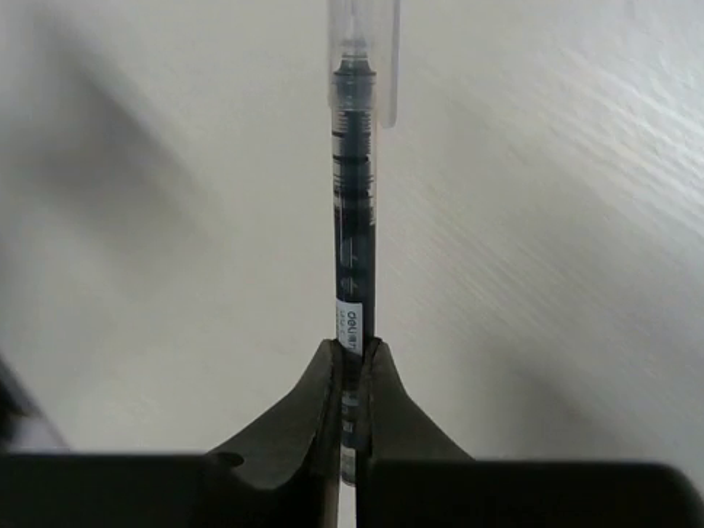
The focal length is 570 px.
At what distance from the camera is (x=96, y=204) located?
42.7cm

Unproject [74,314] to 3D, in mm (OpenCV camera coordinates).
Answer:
(-214, 40, 449)

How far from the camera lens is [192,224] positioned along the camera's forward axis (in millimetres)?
377

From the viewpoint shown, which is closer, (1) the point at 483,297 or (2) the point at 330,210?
(1) the point at 483,297

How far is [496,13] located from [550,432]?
0.652 feet

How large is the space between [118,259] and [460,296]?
10.21 inches

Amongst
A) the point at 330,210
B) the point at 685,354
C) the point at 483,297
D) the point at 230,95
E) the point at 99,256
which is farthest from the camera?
the point at 99,256

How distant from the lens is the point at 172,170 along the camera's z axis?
38.4 centimetres

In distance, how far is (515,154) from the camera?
0.266m

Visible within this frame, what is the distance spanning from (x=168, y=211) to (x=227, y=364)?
0.110 m

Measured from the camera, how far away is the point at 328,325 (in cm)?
32.6

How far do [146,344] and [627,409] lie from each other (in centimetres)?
31.4

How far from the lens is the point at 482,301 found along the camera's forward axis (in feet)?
0.910

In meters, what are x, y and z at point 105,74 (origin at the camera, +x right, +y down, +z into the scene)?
(-0.172, -0.132, 0.413)

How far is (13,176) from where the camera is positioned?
0.479m

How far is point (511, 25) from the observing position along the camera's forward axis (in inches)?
10.38

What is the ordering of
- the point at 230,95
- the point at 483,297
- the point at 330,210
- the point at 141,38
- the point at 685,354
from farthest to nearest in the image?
the point at 141,38 > the point at 230,95 > the point at 330,210 > the point at 483,297 > the point at 685,354

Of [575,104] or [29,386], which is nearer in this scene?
[575,104]

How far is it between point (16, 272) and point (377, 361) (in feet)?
1.509

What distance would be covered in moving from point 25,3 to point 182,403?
1.082 feet

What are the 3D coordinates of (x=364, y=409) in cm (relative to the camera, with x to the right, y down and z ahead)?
(0.2, 2.6, 9.9)

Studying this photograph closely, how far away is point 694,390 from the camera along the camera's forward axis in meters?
0.230

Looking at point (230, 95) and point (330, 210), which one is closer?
point (330, 210)
